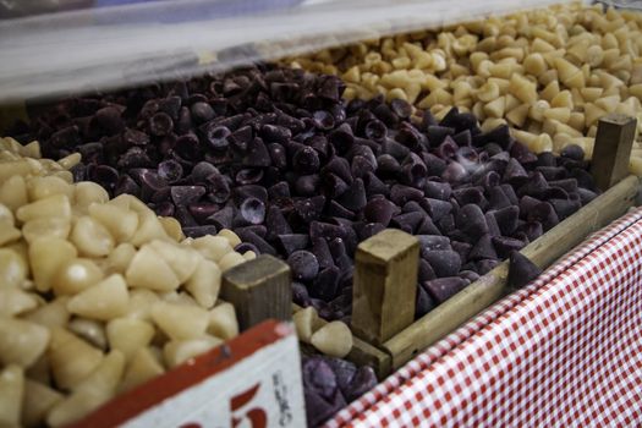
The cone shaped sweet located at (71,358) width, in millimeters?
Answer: 23 millimeters
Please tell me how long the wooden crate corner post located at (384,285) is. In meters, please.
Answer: 0.056 meters
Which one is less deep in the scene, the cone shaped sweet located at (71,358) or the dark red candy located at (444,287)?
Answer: the cone shaped sweet
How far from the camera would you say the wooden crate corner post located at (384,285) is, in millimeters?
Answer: 472 millimeters
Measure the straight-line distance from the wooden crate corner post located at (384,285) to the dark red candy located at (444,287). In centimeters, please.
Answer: 6.9 centimeters
